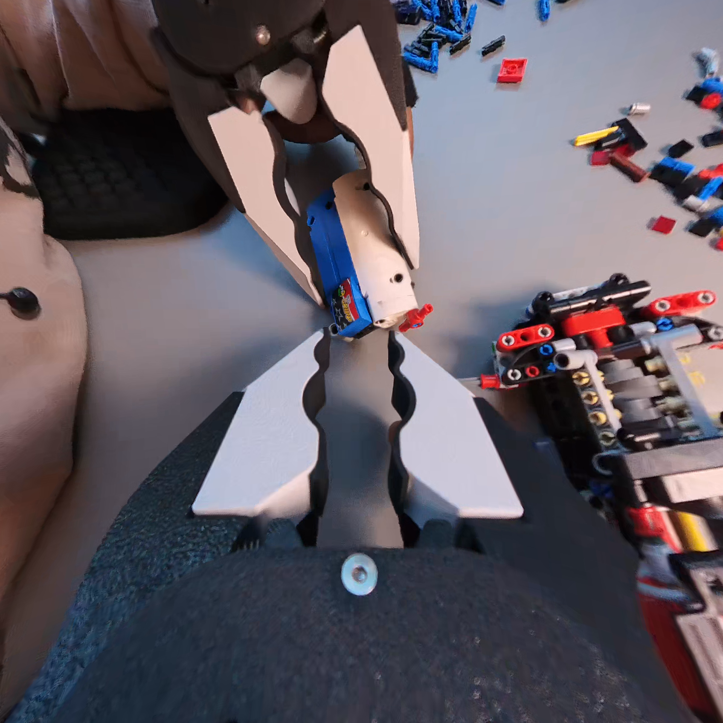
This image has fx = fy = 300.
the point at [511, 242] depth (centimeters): 18
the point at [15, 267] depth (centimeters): 19
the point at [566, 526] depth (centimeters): 6
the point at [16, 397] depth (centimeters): 17
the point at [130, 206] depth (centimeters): 22
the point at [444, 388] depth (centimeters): 10
